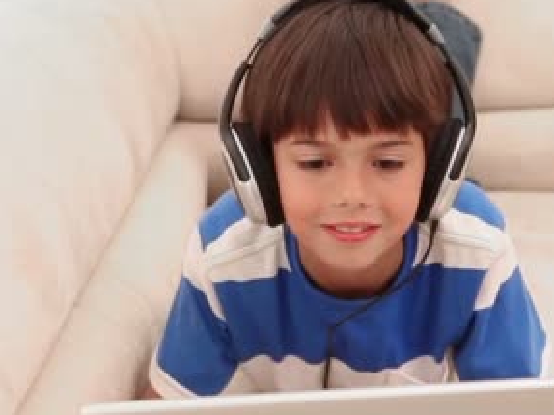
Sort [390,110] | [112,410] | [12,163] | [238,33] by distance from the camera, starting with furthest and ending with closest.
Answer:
[238,33]
[12,163]
[390,110]
[112,410]

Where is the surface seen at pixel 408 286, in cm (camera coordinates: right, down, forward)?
(14, 8, 112)

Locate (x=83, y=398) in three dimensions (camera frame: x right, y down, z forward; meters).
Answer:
(-0.20, 0.20, 1.11)

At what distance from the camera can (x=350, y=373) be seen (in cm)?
116

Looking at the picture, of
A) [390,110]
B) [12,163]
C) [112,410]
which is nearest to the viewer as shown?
[112,410]

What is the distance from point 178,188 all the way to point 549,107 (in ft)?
2.20

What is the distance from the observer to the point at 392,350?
1131mm

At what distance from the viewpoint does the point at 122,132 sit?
1.44m

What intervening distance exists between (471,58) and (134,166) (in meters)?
0.59

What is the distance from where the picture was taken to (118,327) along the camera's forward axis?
1.21 m

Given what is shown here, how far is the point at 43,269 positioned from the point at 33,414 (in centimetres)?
15

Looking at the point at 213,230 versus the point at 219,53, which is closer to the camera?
the point at 213,230

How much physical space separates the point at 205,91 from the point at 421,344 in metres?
0.77

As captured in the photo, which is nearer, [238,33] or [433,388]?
[433,388]

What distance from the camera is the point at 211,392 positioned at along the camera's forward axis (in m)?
1.15

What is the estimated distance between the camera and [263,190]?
990 millimetres

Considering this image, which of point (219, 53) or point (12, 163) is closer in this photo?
point (12, 163)

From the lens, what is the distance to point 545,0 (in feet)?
5.72

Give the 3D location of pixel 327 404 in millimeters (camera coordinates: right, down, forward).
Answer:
(31, 120, 645)

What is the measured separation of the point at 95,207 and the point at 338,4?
1.54ft

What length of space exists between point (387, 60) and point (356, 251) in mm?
183

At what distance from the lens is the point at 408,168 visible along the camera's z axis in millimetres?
980

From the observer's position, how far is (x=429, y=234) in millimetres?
1099
